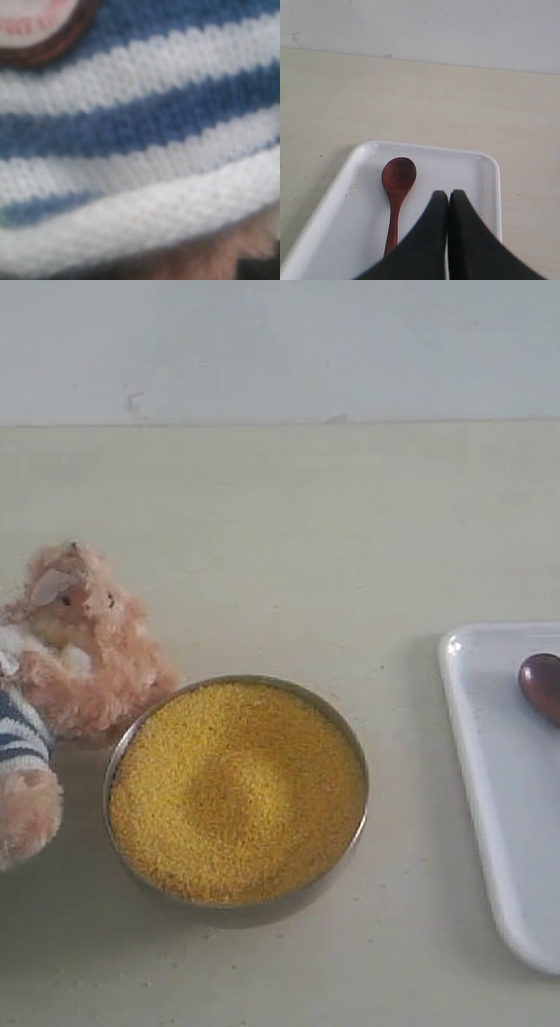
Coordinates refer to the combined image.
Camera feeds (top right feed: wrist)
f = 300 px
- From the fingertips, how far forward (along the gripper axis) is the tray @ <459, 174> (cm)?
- 24.0 cm
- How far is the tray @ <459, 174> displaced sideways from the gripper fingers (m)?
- right: 0.012 m
